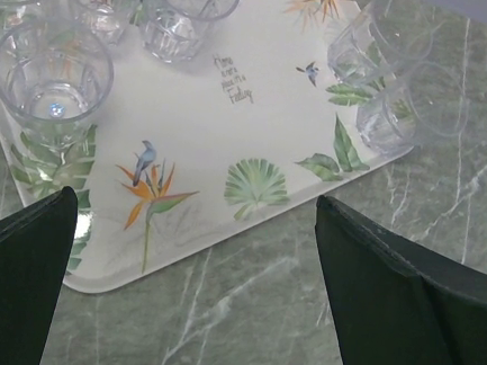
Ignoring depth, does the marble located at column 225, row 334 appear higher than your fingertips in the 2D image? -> no
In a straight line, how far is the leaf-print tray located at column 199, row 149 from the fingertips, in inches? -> 11.1 in
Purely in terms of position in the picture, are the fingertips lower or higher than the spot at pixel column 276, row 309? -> higher
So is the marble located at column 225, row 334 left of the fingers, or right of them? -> right
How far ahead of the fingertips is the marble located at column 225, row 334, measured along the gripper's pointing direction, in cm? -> 4.3 cm
